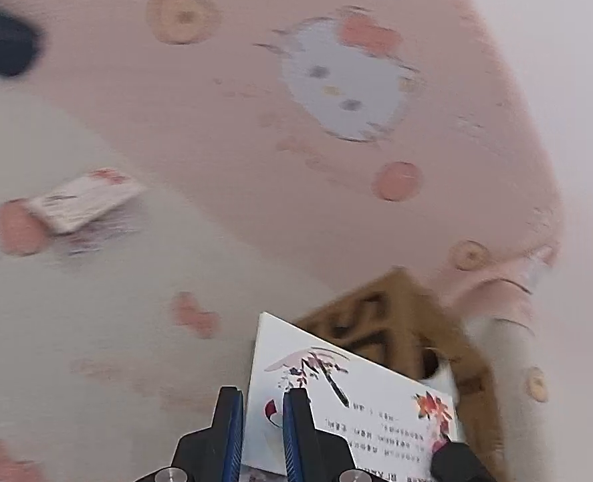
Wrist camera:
From this vantage point, how far off is the point at (210, 168) (cm)? Return JSON.
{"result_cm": 47.9}
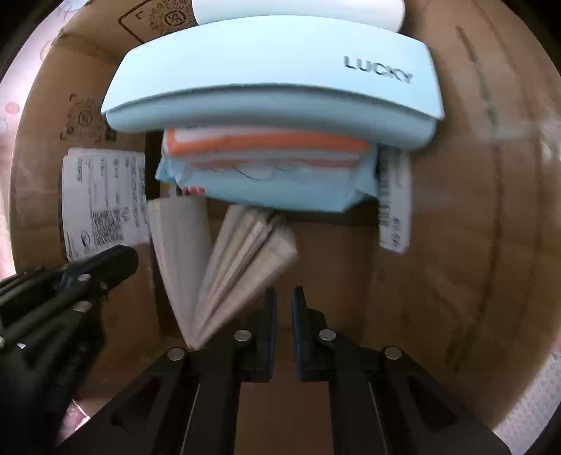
From this vantage point, how far off is the point at (306, 371) (cm)? Return JSON.
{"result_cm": 6.7}
